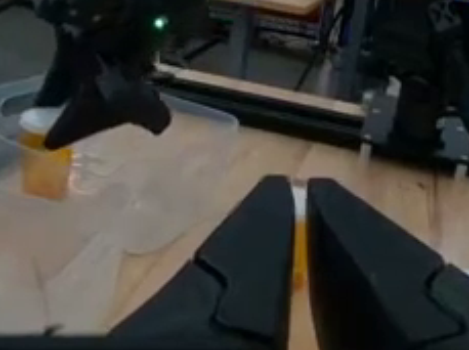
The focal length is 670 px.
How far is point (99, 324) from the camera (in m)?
0.417
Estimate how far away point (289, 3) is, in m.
2.210
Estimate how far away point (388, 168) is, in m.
0.739
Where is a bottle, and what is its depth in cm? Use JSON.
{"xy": [44, 166], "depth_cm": 52.5}
